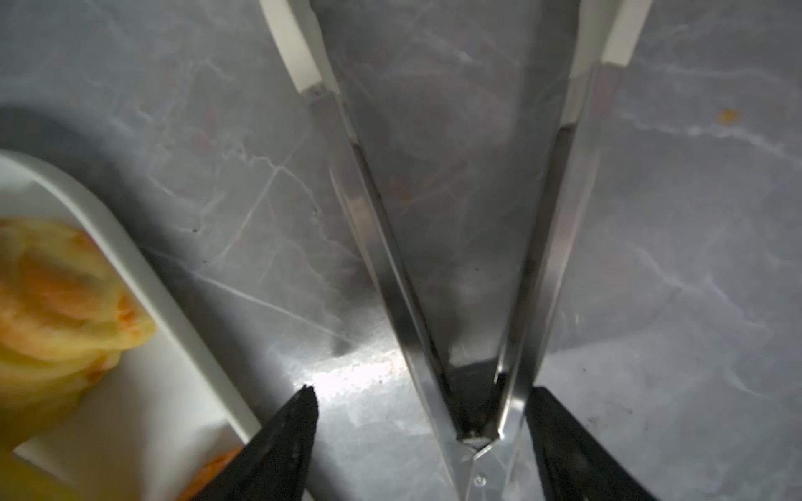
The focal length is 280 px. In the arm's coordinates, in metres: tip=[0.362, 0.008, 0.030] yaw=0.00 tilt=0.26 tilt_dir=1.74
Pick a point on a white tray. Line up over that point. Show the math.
White tray: at (165, 413)
Spot straight below the gripper: (416, 396)
Offset right in the image: about -0.099 m
Offset up in the image: about -0.016 m
Image right, in the arm's axes = (cos(yaw), sin(yaw)) = (cos(0.00), sin(0.00)) = (1.000, 0.000)
Image up, in the arm's axes = (-sin(yaw), cos(yaw)) = (0.000, 1.000)
Move = offset right * image right + offset up * image up = -0.099 * (1.000, 0.000) + (-0.016) * (0.000, 1.000) = (-0.099, -0.016) m
Target = tip + move = (0.362, 0.008) + (-0.099, -0.016) = (0.263, -0.008) m
Distance to move = sqrt((-0.099)^2 + (-0.016)^2) = 0.100 m
Already lined up (within 0.02 m)? 0.100 >= 0.02, so no
